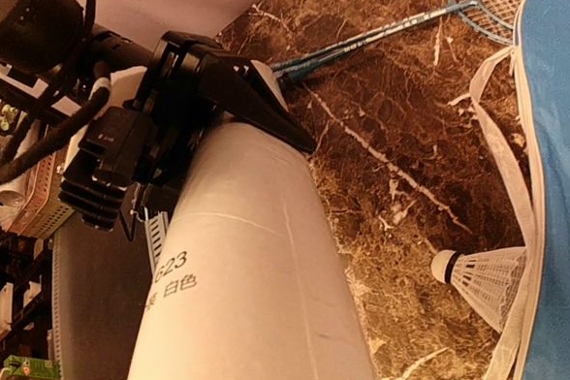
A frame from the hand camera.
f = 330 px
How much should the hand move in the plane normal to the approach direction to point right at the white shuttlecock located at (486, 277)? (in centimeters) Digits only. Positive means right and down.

(15.4, 4.2)

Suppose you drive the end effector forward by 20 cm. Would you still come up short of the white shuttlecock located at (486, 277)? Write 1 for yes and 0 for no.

0

